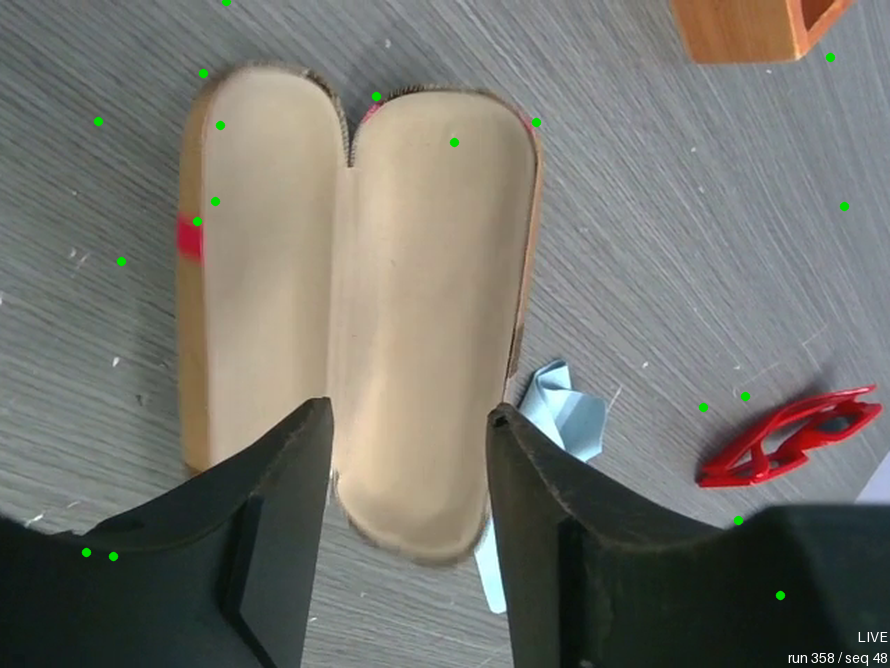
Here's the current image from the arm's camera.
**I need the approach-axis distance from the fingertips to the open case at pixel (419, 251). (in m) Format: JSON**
{"estimate_m": 0.065}

